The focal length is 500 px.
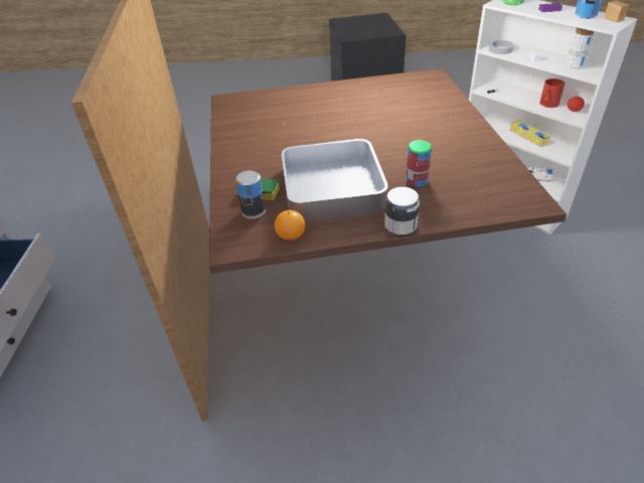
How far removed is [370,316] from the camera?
2000mm

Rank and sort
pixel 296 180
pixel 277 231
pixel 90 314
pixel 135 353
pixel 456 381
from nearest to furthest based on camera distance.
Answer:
pixel 277 231 → pixel 296 180 → pixel 456 381 → pixel 135 353 → pixel 90 314

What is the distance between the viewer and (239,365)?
6.088 feet

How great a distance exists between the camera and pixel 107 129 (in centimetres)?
105.1

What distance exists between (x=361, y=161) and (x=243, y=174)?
1.367 feet

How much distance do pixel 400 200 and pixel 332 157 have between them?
0.396 m

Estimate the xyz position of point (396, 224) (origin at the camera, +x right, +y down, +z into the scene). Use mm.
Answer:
(192, -43, 1280)

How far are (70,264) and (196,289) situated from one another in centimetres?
85.5

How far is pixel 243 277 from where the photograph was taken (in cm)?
220.1

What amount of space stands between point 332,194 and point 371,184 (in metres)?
0.124

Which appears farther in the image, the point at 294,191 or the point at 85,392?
the point at 85,392

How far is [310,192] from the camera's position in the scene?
4.789 ft

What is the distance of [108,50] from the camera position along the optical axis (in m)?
1.142

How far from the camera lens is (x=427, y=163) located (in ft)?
4.610

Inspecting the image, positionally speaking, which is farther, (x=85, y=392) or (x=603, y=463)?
(x=85, y=392)

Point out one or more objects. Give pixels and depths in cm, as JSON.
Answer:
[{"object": "bin", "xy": [334, 179], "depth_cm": 150.3}, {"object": "jar", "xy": [401, 210], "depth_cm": 125.0}, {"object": "can", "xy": [418, 163], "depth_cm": 139.9}]

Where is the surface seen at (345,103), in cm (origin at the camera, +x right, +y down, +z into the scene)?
(8.9, -52.1, 188.0)

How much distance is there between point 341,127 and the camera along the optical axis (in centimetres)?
174.5
